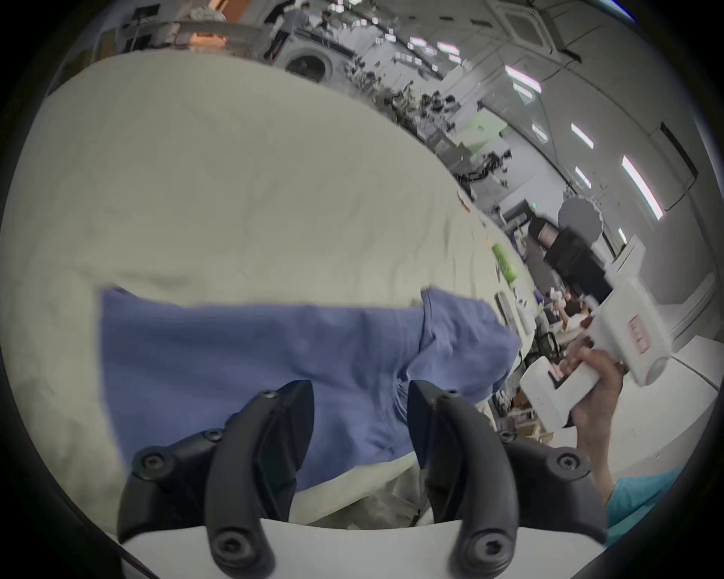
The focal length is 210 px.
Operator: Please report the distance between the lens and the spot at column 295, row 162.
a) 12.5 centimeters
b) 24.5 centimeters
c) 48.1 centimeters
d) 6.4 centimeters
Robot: b
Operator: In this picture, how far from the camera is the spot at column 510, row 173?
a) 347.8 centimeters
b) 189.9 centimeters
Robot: a
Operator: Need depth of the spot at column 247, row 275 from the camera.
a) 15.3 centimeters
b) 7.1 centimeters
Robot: a
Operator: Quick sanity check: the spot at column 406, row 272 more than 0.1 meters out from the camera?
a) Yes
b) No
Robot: a
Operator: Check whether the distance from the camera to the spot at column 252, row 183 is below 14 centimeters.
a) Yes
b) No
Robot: b
